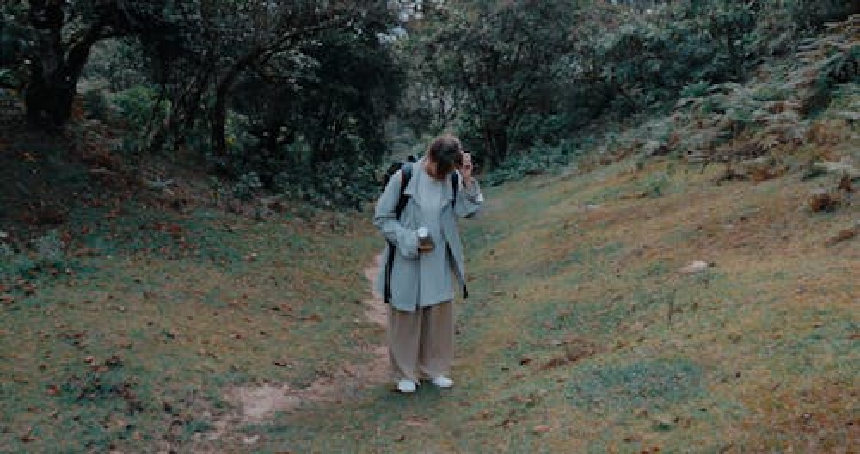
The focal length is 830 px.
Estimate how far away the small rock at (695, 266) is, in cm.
815.6
